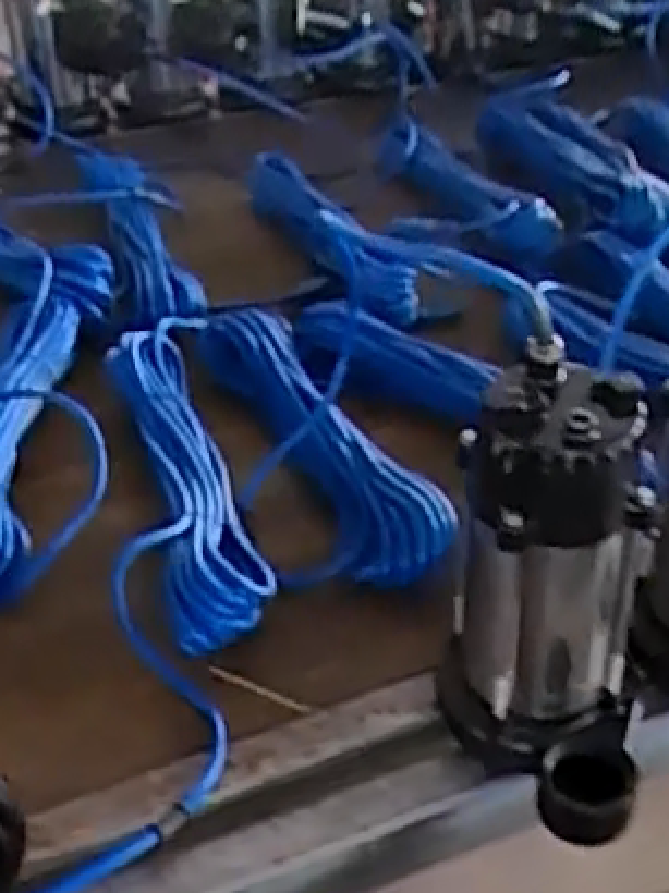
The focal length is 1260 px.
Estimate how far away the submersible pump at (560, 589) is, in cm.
69.1
